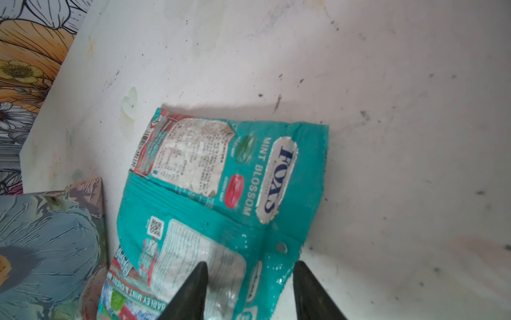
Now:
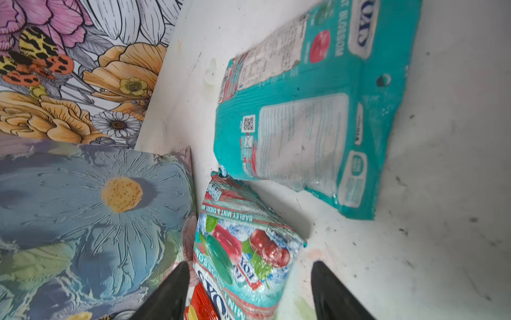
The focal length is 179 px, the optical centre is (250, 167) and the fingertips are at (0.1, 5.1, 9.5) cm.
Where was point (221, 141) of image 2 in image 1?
[122, 225]
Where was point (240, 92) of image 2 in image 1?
[154, 180]
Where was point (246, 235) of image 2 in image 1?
out of view
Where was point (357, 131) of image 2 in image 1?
[251, 288]
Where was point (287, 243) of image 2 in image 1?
out of view
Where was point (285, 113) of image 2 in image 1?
[192, 241]
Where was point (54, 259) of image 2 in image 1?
out of view
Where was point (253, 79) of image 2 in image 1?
[169, 174]
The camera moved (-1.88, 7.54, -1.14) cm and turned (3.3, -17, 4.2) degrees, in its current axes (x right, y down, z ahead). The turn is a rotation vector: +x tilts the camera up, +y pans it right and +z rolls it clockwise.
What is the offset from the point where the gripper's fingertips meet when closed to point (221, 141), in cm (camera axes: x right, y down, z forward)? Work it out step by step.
Match in image 1: (122, 225)
Lens distortion: small
With the camera's turn undone = (122, 225) rotated by (-3.3, 17, -4.2) degrees = (192, 234)
Disparity in y = 234 - 141 = 93 px
Pixels from centre = 234 - 167 = 67 px
Depth = (focal length * move down - pixels from centre * move ahead) / disparity = (179 * 7.54 - 67 * (-1.14)) / 93 = (1349.66 - (-76.38)) / 93 = 1426.04 / 93 = 15.3 cm
Right of the camera ≈ -2.6 cm
Down from the camera ≈ -2.0 cm
Offset = (right, down, depth) - fingertips = (-2.6, -2.0, 15.3) - (0.1, 5.1, 9.5) = (-2.7, -7.1, 5.8) cm
Between the fingers? no
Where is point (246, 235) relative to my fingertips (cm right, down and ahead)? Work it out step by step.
Match in image 1: out of view, so can't triangulate
Depth ≈ 15.6 cm
Right of the camera ≈ -0.4 cm
Down from the camera ≈ 5.5 cm
Offset = (right, down, depth) - fingertips = (-0.4, 5.5, 15.6) - (0.1, 5.1, 9.5) = (-0.5, 0.4, 6.1) cm
Between the fingers? no
